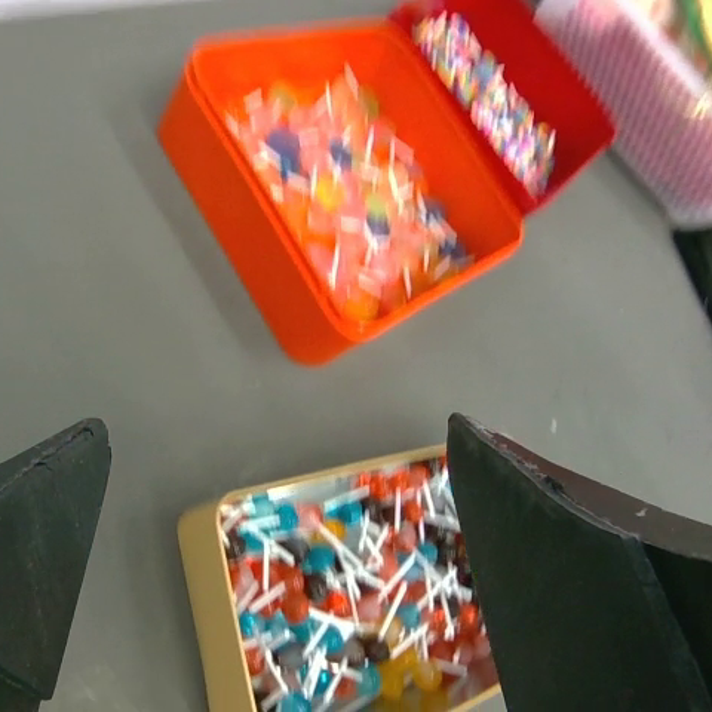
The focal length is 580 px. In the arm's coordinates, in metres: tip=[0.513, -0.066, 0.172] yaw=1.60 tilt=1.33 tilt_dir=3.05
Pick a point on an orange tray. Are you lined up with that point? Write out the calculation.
Orange tray: pixel (232, 66)
Spot straight below the gripper: (144, 517)
Error right in the image ≈ 0.018 m
Error up in the image ≈ 0.260 m
Image right, in the arm's axes = (cos(yaw), sin(yaw)) = (cos(1.60), sin(1.60)) = (-0.029, 1.000)
Image up, in the arm's axes = (-sin(yaw), cos(yaw)) = (-1.000, -0.029)
Move = error right × image right + error up × image up = 0.018 × (-0.029, 1.000) + 0.260 × (-1.000, -0.029) = (-0.261, 0.010) m
Goal = tip + move = (0.513, -0.066) + (-0.261, 0.010) = (0.252, -0.056) m
Distance to move = √((-0.261)² + 0.010²) = 0.261 m
Lined up (within 0.02 m)? 0.261 ≥ 0.02, so no
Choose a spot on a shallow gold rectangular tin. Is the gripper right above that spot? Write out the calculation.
Shallow gold rectangular tin: pixel (199, 525)
Spot straight below the gripper: (144, 517)
Error right in the image ≈ 0.018 m
Error up in the image ≈ -0.007 m
Image right, in the arm's axes = (cos(yaw), sin(yaw)) = (cos(1.60), sin(1.60)) = (-0.029, 1.000)
Image up, in the arm's axes = (-sin(yaw), cos(yaw)) = (-1.000, -0.029)
Move = error right × image right + error up × image up = 0.018 × (-0.029, 1.000) + (-0.007) × (-1.000, -0.029) = (0.006, 0.018) m
Goal = tip + move = (0.513, -0.066) + (0.006, 0.018) = (0.519, -0.048) m
Distance to move = √(0.006² + 0.018²) = 0.019 m
Lined up (within 0.02 m)? 0.019 < 0.02, so yes
